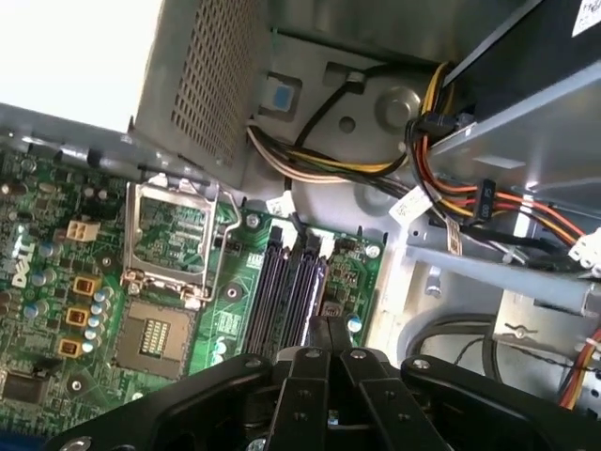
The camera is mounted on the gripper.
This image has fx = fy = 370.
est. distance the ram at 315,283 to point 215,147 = 10.0 cm
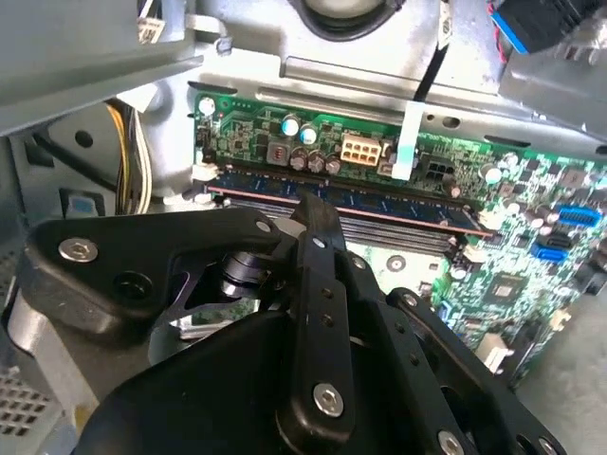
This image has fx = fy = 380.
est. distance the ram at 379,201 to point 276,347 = 12.3 cm
